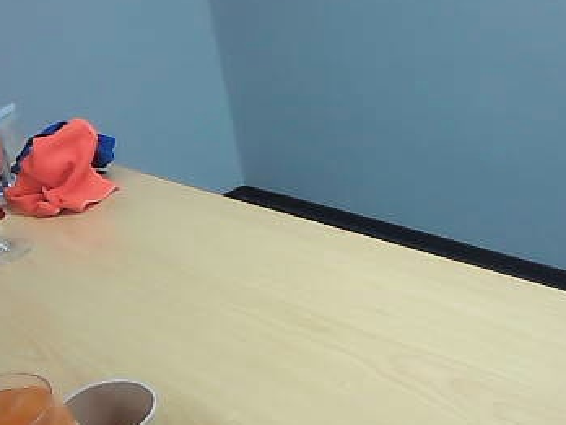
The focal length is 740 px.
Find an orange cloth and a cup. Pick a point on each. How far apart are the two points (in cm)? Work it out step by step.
Orange cloth: pixel (59, 178), depth ≈ 111.9 cm
Cup: pixel (116, 409), depth ≈ 56.7 cm
Difference across the image ≈ 35.1 cm
Depth difference = 111.9 - 56.7 = 55.2 cm
Straight-line distance = √(difference across the image² + depth difference²) = √(35.1² + 55.2²) = 65.4 cm
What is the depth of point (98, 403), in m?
0.56
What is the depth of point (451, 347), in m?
0.72
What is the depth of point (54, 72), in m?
2.11
